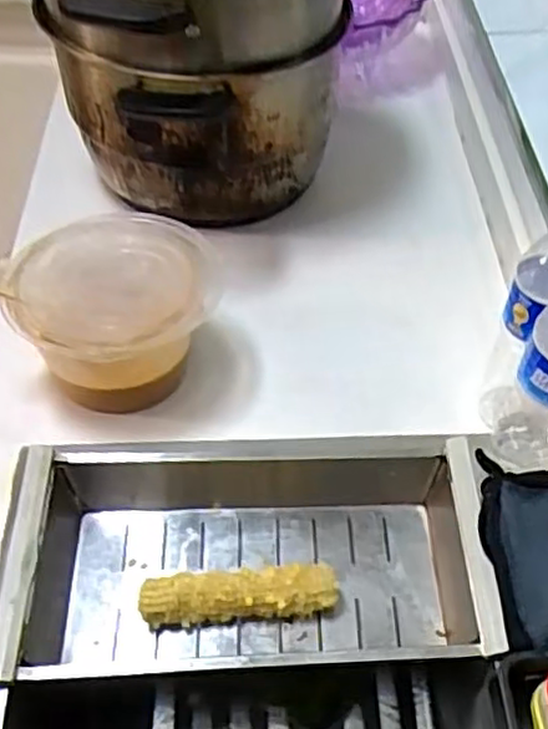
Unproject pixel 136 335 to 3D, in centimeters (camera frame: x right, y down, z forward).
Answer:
(-10.7, -2.1, 64.5)

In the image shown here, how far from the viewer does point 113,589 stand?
67.5 cm

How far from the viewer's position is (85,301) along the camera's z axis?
68.9 cm

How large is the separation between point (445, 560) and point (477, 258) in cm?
34.9

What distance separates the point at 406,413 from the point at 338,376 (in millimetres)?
81

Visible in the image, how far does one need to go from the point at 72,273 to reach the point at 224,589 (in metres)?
0.31

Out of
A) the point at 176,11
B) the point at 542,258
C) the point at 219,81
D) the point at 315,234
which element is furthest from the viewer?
the point at 315,234

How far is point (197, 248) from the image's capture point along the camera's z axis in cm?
74.3

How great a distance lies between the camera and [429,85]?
114.8 cm

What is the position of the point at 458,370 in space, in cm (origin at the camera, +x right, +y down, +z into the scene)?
(19.0, 0.6, 78.5)

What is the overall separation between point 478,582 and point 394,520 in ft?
0.46

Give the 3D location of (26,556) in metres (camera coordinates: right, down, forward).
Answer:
(-0.189, 0.150, 0.618)

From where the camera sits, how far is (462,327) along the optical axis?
0.81m

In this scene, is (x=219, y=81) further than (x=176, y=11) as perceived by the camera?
Yes

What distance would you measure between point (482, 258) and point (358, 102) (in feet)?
1.14

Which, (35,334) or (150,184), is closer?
(35,334)

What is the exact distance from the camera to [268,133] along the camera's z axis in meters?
0.82

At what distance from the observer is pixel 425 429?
0.73 metres

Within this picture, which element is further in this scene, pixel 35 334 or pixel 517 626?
pixel 35 334

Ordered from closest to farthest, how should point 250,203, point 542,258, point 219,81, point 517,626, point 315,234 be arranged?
point 517,626
point 542,258
point 219,81
point 250,203
point 315,234

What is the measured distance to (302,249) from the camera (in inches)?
35.71

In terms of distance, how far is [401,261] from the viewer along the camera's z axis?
2.893ft

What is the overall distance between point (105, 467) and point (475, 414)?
0.34 m
